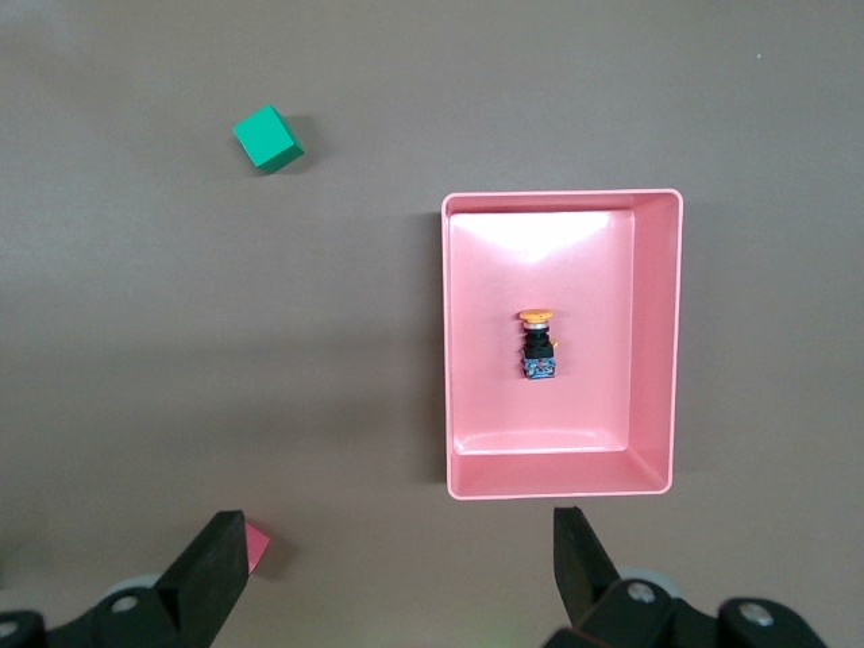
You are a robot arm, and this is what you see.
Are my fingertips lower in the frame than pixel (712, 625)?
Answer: no
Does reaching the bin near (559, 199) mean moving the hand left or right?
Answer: right
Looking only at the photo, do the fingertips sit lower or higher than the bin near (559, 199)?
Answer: lower
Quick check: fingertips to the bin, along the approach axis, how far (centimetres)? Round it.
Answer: 40 cm
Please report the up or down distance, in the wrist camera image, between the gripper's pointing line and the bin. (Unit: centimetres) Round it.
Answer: up by 15 cm
